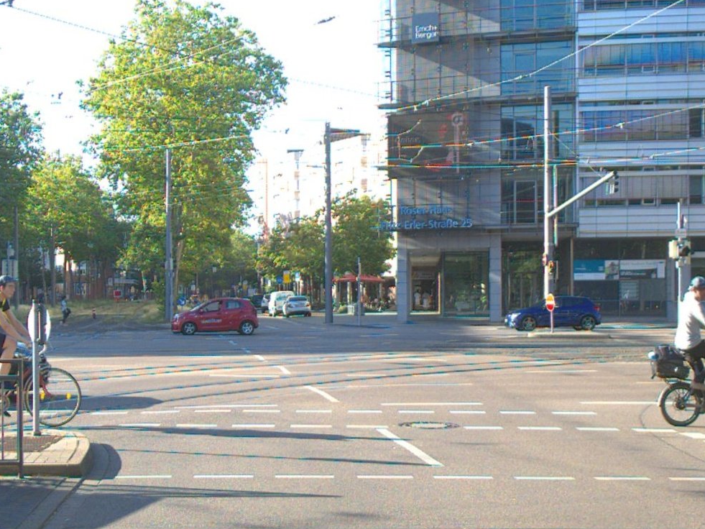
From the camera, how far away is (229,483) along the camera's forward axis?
9631 mm

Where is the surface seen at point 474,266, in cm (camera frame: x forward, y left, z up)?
(6903, -719, -10)

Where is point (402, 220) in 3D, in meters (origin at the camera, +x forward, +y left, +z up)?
(65.25, -2.76, 2.36)

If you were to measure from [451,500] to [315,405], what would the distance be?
7885 millimetres

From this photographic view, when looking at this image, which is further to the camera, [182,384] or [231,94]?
[231,94]

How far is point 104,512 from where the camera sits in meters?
8.39

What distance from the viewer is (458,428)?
45.6 feet

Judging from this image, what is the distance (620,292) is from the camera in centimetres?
6322

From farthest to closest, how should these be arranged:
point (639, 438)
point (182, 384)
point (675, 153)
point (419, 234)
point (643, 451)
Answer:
point (419, 234)
point (675, 153)
point (182, 384)
point (639, 438)
point (643, 451)

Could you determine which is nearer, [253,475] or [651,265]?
[253,475]

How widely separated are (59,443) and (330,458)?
2.68 meters

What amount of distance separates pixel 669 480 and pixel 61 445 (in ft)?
18.4

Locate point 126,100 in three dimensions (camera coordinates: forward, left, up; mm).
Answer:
(66520, 13065, 8993)

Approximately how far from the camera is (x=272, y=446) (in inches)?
471

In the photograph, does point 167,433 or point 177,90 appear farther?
point 177,90

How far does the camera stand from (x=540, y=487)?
378 inches

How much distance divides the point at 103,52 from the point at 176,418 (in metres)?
63.3

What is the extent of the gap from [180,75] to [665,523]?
6459 cm

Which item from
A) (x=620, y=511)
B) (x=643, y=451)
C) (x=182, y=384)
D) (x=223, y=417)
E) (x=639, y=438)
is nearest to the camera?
(x=620, y=511)

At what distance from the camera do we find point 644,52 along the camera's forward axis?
201 ft

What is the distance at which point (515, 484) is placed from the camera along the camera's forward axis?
385 inches

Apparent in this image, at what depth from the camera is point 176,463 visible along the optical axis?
35.0 feet

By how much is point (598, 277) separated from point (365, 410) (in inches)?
1937
